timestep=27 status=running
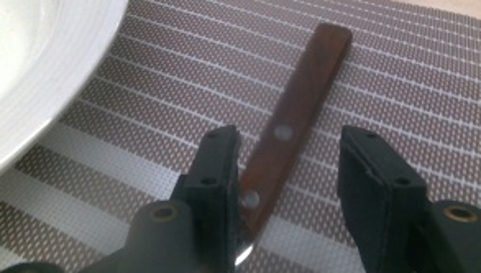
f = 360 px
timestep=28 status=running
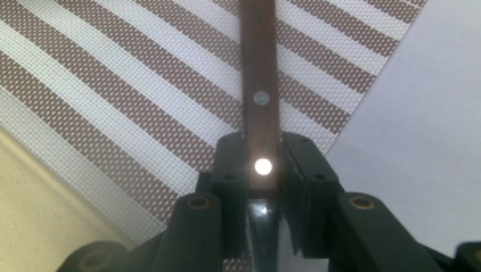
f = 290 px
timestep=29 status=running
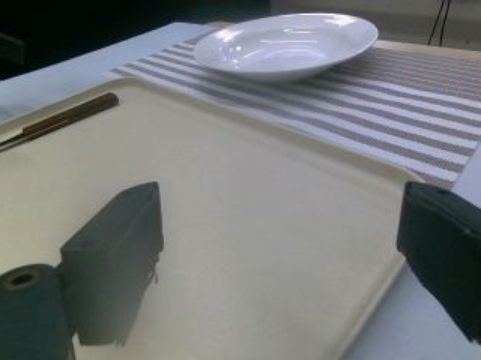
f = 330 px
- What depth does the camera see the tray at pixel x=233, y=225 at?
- approx. 20.0 centimeters
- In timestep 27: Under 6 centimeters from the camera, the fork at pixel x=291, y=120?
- no
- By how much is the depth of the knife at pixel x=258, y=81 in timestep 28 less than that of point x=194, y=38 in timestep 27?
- 6.9 centimeters
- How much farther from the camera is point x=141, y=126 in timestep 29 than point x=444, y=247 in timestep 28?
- 21.5 centimeters
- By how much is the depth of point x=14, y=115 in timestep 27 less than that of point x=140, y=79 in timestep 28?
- 2.1 centimeters
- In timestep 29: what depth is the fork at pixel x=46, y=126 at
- approx. 33.0 centimeters
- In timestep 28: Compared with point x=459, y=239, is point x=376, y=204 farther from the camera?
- no
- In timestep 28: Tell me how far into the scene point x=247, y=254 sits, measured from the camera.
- approx. 8.5 centimeters
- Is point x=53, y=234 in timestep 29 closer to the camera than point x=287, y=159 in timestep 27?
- no
